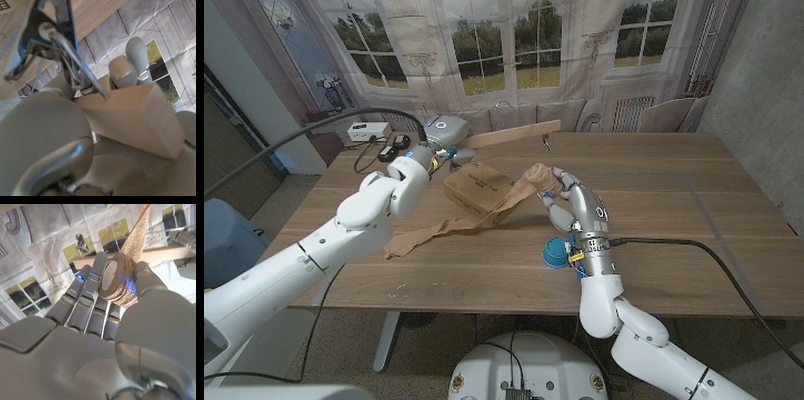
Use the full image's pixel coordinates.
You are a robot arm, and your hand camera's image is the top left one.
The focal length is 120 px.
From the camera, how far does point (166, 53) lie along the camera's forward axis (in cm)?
40.0

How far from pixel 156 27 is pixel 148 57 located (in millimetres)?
93

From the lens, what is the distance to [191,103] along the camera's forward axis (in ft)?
1.228

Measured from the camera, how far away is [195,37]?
1.156 ft

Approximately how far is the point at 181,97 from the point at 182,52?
0.136 m

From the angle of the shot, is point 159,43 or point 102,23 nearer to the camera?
point 159,43

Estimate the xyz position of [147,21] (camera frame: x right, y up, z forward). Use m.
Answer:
(0.178, 0.250, 0.426)

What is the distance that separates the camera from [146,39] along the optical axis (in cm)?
43.3

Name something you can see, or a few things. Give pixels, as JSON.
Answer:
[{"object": "metal clip", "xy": [49, 38]}, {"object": "pale block", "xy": [138, 122]}]

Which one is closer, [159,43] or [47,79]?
[159,43]

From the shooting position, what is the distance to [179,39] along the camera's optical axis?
1.232 ft

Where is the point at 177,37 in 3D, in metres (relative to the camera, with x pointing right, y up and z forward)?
(0.260, 0.182, 0.378)

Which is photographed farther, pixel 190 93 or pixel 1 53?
pixel 1 53

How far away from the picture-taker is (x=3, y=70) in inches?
21.03

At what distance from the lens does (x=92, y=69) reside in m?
0.592

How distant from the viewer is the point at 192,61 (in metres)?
0.362

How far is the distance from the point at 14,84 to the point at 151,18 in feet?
2.449

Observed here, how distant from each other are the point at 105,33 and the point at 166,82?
0.314 metres
